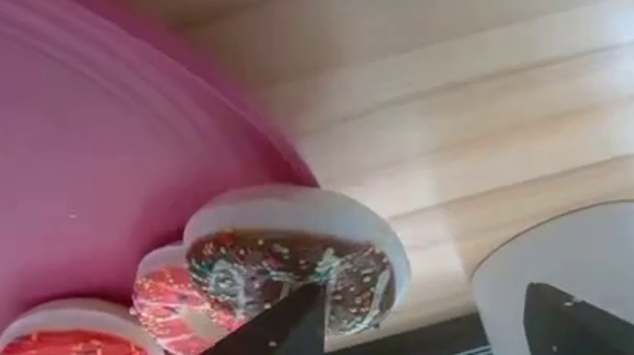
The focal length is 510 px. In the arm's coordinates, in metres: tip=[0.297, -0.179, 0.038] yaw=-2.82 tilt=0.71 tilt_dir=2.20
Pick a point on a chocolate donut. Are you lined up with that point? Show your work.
Chocolate donut: pixel (299, 273)
Where the gripper would land if lowered vertically: (379, 139)
Offset right in the image ≈ -0.026 m
Offset up in the image ≈ 0.009 m (as if seen from straight overhead; perspective puts the point's pixel below the landing spot)
Image right, in the arm's axes = (cos(yaw), sin(yaw)) = (cos(-2.82), sin(-2.82)) = (-0.949, -0.316)
Image up, in the arm's axes = (-sin(yaw), cos(yaw)) = (0.316, -0.949)
Move = offset right × image right + offset up × image up = -0.026 × (-0.949, -0.316) + 0.009 × (0.316, -0.949) = (0.028, 0.000) m
Goal = tip + move = (0.297, -0.179) + (0.028, 0.000) = (0.325, -0.179) m
Distance to move = √(0.028² + 0.000²) = 0.028 m
Lined up (within 0.02 m)? 0.028 ≥ 0.02, so no
